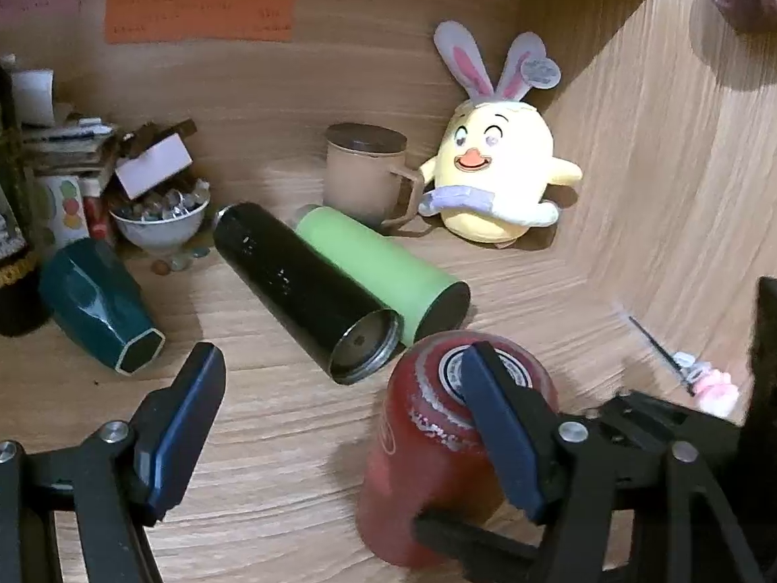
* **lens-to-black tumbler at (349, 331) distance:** 25.6 centimetres
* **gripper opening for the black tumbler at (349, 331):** 5.6 centimetres
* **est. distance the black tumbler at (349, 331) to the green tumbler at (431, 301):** 6.7 centimetres
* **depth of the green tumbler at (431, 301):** 28.5 centimetres
